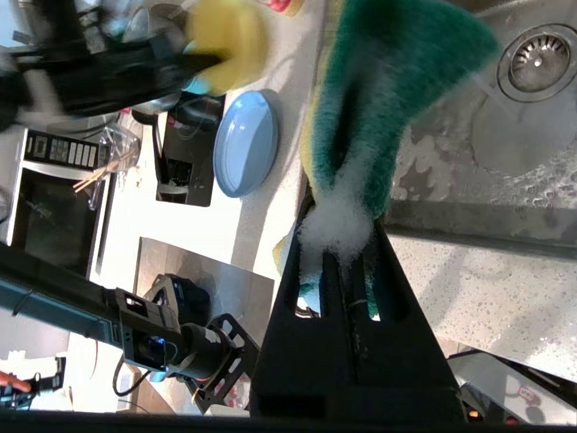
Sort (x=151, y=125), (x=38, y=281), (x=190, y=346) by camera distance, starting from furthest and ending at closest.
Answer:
(x=151, y=125) → (x=190, y=346) → (x=38, y=281)

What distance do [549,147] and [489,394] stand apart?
674 millimetres

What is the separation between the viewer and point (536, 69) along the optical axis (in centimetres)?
56.2

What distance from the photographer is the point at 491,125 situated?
60.5 cm

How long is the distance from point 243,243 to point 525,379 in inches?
28.59

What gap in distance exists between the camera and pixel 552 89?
1.780ft

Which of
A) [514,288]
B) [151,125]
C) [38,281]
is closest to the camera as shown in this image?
[514,288]

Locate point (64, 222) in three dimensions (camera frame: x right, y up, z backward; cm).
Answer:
(-77.7, -2.1, -136.1)

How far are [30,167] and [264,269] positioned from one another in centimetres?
98.1

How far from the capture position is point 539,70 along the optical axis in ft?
1.829

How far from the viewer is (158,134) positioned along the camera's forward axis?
1127mm

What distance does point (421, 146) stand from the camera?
0.695m

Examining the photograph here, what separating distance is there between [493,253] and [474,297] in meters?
0.050

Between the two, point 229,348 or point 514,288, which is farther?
point 229,348

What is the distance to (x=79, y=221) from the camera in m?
1.383

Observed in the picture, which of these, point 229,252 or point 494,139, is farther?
point 229,252

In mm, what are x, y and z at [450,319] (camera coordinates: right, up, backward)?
(175, -110, -415)

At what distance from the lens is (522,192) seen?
562mm

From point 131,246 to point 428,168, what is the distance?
3.056 ft

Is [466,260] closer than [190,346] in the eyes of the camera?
Yes

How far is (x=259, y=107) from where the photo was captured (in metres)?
0.731

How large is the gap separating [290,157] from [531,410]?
0.793m

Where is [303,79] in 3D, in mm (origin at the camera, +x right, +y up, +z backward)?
(25, 229, -652)
